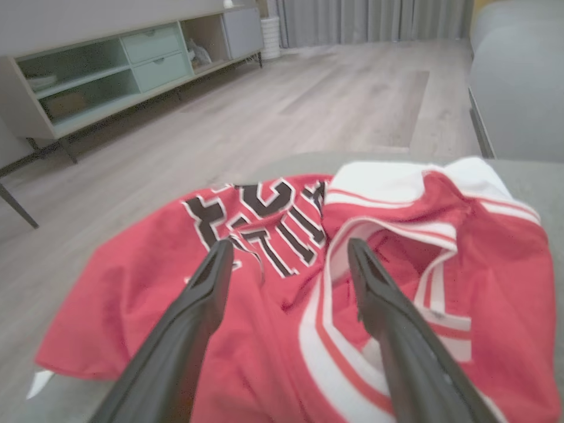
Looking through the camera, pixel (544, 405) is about 9 cm away.
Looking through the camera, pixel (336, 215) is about 19 cm away.
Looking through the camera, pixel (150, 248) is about 18 cm away.
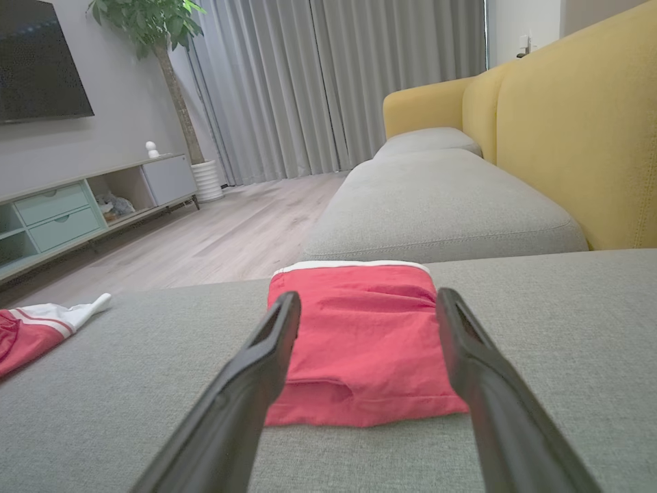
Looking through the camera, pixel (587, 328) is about 25 cm away.
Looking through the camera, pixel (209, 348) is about 34 cm away.
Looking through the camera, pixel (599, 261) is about 36 cm away.
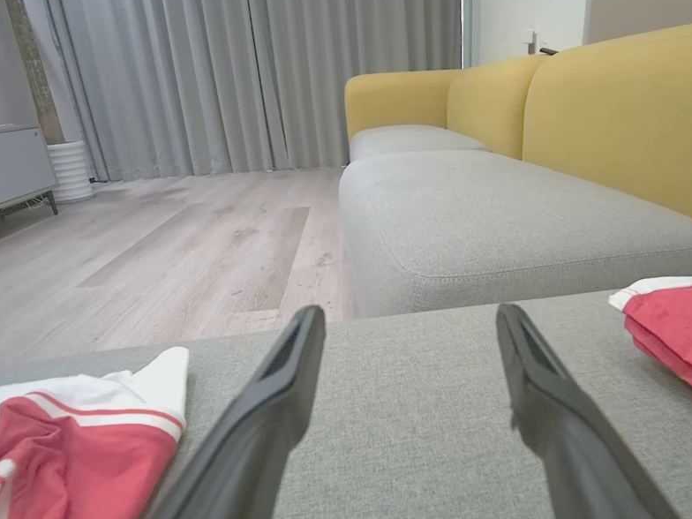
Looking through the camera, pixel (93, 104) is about 348 cm away.
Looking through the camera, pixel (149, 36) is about 334 cm away.
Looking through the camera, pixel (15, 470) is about 20 cm away.
